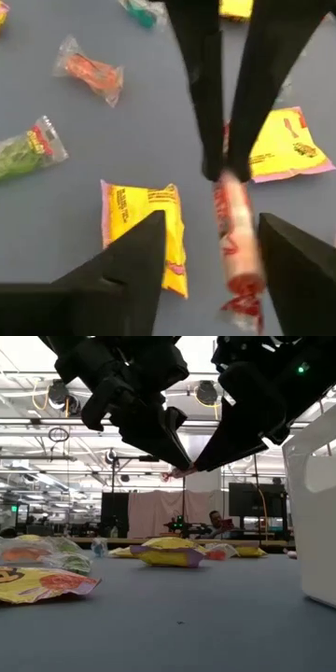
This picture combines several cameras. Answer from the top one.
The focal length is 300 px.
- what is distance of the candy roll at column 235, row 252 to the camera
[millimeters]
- 88 millimeters.
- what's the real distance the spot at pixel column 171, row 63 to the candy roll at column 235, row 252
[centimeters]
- 26.7 centimeters.
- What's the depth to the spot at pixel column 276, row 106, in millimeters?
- 313 millimeters.
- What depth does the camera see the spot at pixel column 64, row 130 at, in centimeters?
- 25.0 centimeters.
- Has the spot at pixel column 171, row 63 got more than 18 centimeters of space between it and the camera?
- Yes.
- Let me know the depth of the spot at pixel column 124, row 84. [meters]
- 0.289 meters.
